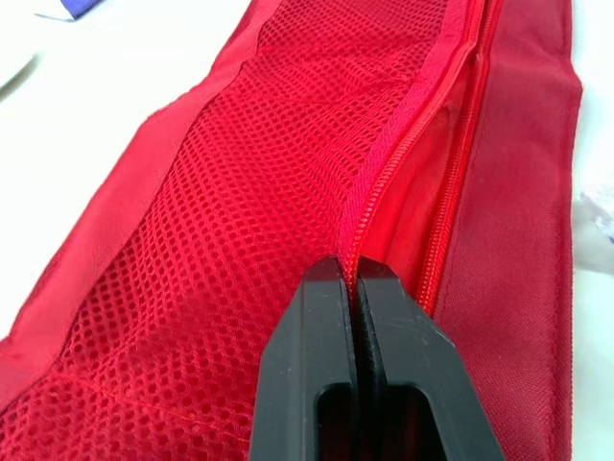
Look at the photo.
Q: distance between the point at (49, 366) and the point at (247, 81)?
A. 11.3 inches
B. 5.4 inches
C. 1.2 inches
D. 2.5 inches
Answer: B. 5.4 inches
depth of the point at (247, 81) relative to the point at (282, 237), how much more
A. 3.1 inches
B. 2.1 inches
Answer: B. 2.1 inches
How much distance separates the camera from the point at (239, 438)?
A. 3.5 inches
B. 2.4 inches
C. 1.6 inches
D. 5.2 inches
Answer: A. 3.5 inches
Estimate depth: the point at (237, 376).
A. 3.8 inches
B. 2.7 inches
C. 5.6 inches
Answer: A. 3.8 inches
